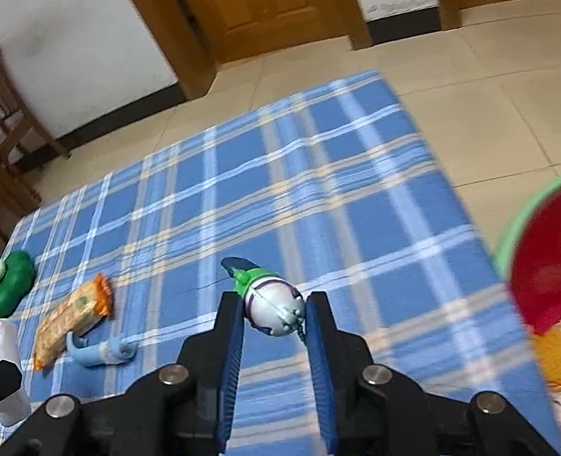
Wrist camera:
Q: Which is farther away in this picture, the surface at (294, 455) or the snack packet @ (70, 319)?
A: the snack packet @ (70, 319)
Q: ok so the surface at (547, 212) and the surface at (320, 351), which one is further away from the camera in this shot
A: the surface at (547, 212)
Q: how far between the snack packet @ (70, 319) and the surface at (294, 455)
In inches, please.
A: about 8 inches
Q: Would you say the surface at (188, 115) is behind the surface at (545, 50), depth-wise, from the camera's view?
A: yes
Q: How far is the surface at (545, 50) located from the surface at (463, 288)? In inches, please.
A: about 60 inches
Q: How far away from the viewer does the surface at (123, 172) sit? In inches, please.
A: about 17 inches
